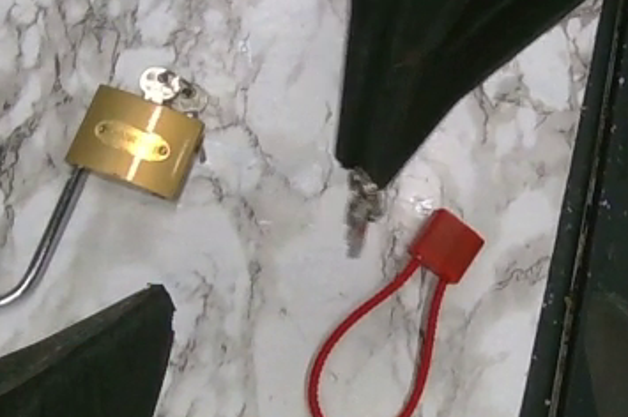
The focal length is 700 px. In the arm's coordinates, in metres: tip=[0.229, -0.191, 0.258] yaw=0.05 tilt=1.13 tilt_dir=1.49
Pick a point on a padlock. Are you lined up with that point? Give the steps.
Padlock: pixel (138, 142)
Where the gripper would land if lowered straight down: (282, 362)
Error right in the image ≈ -0.079 m
Error up in the image ≈ 0.109 m
Image right, in the arm's axes = (cos(yaw), sin(yaw)) = (cos(0.05), sin(0.05)) = (0.999, 0.050)
Image up, in the arm's axes = (-sin(yaw), cos(yaw)) = (-0.050, 0.999)
Move = error right · image right + error up · image up = -0.079 · (0.999, 0.050) + 0.109 · (-0.050, 0.999) = (-0.084, 0.105) m
Goal = tip + move = (0.229, -0.191) + (-0.084, 0.105) = (0.145, -0.086) m
Length of the move = √((-0.084)² + 0.105²) = 0.134 m
Lined up (within 0.02 m)? 0.134 ≥ 0.02, so no
